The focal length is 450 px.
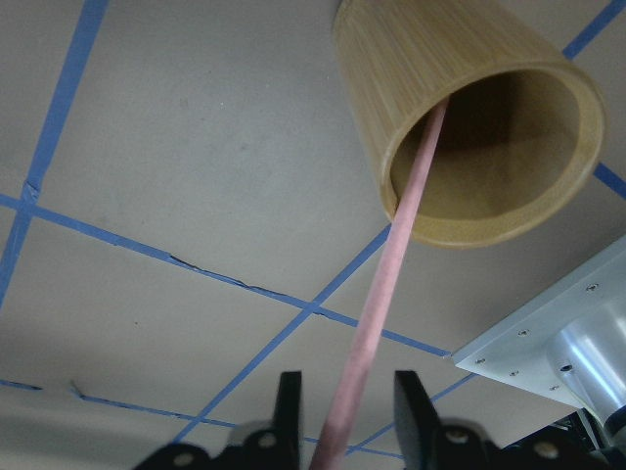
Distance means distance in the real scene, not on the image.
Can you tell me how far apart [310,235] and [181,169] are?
11.0 centimetres

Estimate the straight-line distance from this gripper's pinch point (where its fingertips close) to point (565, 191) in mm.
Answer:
115

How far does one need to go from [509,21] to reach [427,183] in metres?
0.072

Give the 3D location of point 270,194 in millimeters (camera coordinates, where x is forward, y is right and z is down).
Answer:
(325, -32, -29)

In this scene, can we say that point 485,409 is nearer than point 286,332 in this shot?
No

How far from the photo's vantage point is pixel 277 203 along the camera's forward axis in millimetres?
331

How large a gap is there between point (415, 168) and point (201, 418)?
1.568 ft

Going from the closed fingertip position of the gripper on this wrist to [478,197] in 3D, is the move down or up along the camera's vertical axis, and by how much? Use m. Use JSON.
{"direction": "up", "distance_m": 0.074}

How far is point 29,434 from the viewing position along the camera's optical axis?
534 mm

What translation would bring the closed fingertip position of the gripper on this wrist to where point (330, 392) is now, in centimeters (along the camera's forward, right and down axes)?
(37.8, 0.6, 12.8)

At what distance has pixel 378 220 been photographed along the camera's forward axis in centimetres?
35.4

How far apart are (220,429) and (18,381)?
9.36 inches

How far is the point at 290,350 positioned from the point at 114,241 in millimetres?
210

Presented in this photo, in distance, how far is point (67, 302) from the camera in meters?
0.381

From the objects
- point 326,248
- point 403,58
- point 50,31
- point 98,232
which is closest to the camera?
point 403,58

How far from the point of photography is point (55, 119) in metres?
0.270

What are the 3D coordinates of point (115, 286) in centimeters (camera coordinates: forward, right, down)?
(37.4, -16.4, 4.2)

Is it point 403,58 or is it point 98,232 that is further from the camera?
point 98,232

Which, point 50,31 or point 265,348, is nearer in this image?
point 50,31

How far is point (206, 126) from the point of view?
0.930 feet

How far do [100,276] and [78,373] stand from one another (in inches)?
6.09

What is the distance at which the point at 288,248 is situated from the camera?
36.4 centimetres

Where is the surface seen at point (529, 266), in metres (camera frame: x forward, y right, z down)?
(0.414, 0.195, 0.029)

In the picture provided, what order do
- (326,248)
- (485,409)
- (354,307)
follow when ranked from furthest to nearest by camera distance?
(485,409) → (354,307) → (326,248)

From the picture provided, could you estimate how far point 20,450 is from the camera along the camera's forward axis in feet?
1.843

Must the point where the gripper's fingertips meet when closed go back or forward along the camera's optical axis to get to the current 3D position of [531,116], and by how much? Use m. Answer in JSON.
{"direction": "forward", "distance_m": 0.037}

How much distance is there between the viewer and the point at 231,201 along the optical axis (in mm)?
326
